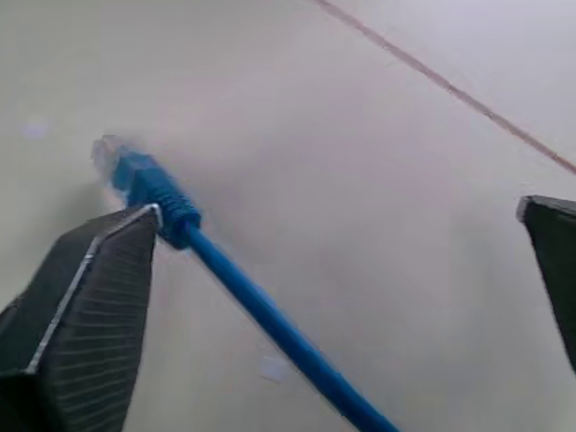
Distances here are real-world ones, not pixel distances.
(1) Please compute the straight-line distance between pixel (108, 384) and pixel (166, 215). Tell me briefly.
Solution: About 4.9 centimetres, straight-line.
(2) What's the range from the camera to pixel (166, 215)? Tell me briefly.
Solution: Estimated at 11.5 centimetres.
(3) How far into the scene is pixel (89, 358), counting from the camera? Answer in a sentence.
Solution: The depth is 6.7 centimetres.
